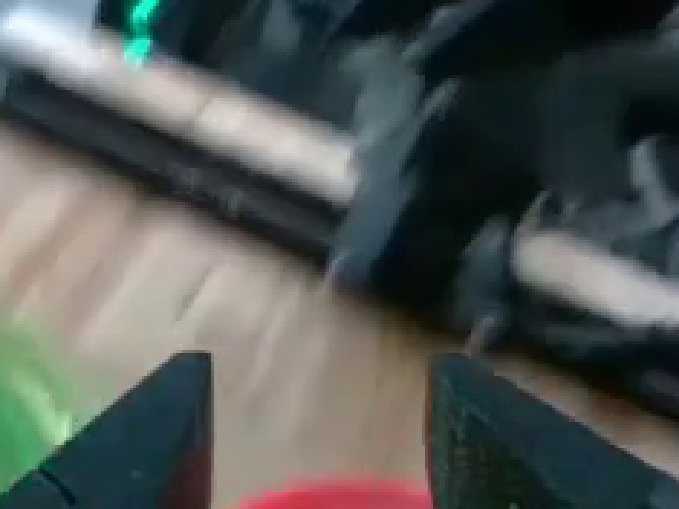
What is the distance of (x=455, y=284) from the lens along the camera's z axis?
645 mm

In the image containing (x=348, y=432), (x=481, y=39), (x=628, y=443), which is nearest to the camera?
(x=481, y=39)

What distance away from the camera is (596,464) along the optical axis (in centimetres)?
7.8

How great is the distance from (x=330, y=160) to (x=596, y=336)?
0.25m

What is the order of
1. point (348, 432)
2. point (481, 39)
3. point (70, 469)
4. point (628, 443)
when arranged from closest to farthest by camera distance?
1. point (70, 469)
2. point (481, 39)
3. point (348, 432)
4. point (628, 443)

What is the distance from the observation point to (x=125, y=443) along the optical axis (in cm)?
7.8

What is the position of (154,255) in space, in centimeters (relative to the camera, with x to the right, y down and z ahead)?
(-12.2, 0.1, 60.7)

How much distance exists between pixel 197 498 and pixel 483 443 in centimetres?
2.7

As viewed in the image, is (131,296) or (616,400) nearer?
(131,296)

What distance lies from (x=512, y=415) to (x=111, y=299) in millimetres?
501

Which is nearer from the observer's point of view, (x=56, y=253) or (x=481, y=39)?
(x=481, y=39)

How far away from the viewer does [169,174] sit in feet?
2.17

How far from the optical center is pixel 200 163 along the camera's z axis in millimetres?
690

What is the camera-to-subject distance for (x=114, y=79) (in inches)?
29.39

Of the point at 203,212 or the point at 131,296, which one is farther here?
the point at 203,212

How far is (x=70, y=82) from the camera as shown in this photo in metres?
0.71

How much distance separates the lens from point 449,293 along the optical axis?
2.120ft

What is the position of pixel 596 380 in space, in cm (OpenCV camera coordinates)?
(17.3, 8.6, 66.0)

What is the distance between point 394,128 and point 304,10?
1978mm

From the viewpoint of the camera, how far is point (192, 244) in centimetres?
62.8

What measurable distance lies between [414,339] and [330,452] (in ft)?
0.42

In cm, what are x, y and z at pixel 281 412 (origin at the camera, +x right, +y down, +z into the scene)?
(-3.5, 9.1, 54.2)
